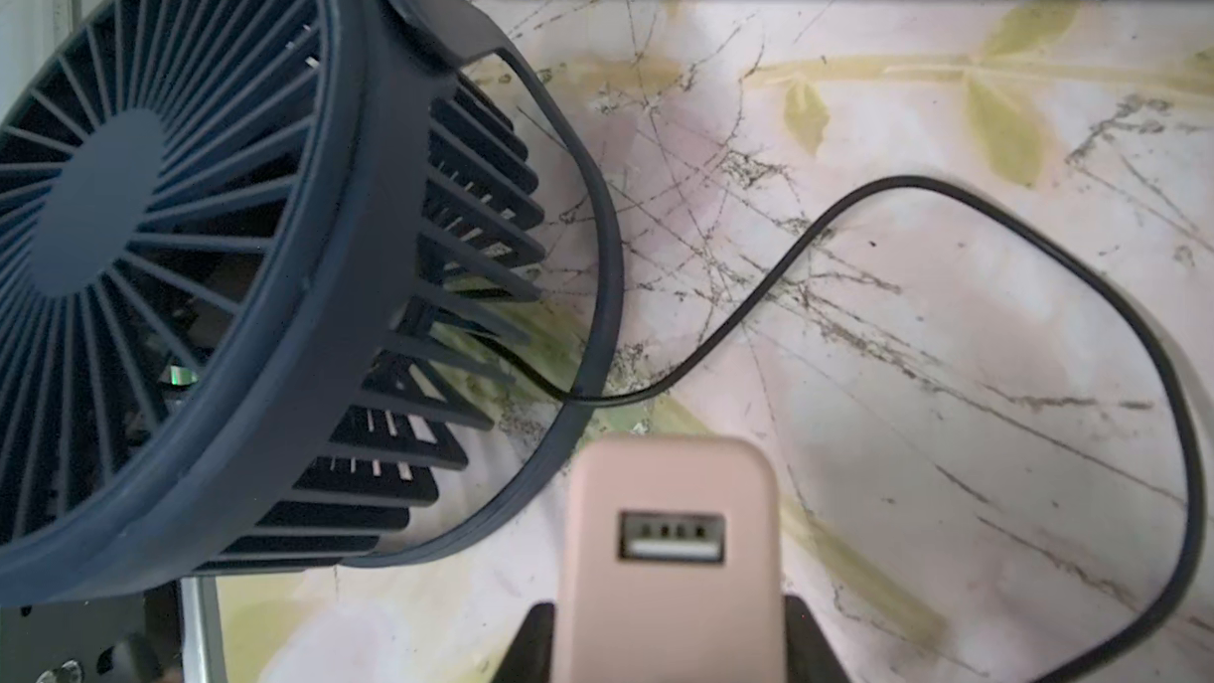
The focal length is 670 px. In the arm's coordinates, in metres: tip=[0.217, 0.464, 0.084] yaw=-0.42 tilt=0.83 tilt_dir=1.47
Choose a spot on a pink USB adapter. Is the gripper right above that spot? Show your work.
Pink USB adapter: at (669, 484)
Spot straight below the gripper: (660, 629)
Gap right in the image ≈ 0.007 m
Gap up in the image ≈ 0.018 m
Image right, in the arm's axes = (cos(yaw), sin(yaw)) = (cos(-0.42), sin(-0.42)) = (0.913, -0.408)
Image up, in the arm's axes = (-sin(yaw), cos(yaw)) = (0.408, 0.913)
Move = gap right × image right + gap up × image up = 0.007 × (0.913, -0.408) + 0.018 × (0.408, 0.913) = (0.014, 0.014) m
Target = tip + move = (0.217, 0.464) + (0.014, 0.014) = (0.231, 0.478) m
Length of the move = √(0.014² + 0.014²) = 0.01980 m
Lined up (within 0.02 m)? 0.01980 < 0.02, so yes
